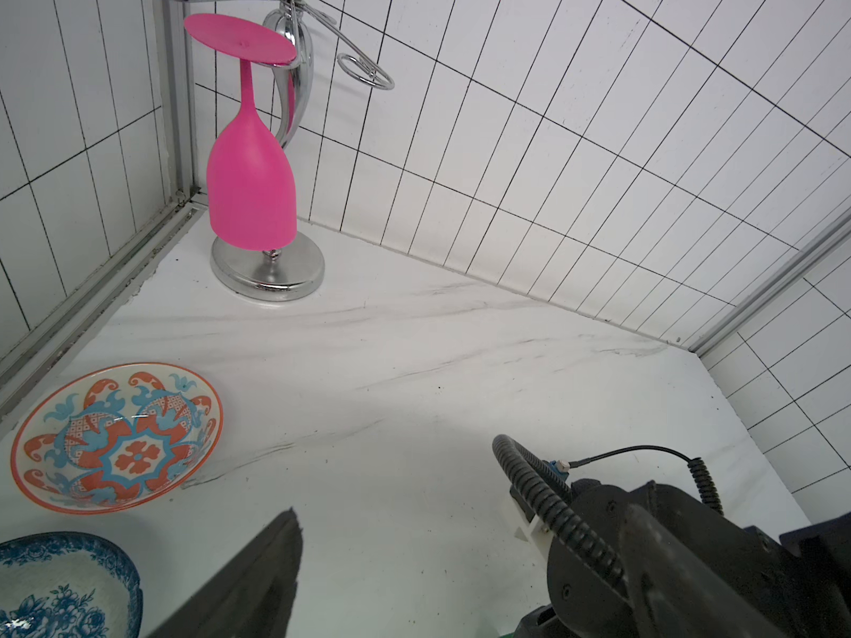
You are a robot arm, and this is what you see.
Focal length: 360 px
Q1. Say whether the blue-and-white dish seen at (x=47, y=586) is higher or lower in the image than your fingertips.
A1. Lower.

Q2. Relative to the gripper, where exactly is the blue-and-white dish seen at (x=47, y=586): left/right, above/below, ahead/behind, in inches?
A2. 10.2 inches left; 6.3 inches down; 2.9 inches forward.

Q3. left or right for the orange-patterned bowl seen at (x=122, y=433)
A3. Left.

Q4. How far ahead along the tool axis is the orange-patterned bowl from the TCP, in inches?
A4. 6.8 inches.

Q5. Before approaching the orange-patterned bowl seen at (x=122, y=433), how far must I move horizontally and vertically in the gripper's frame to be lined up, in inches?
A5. 11.1 inches left; 5.2 inches down.

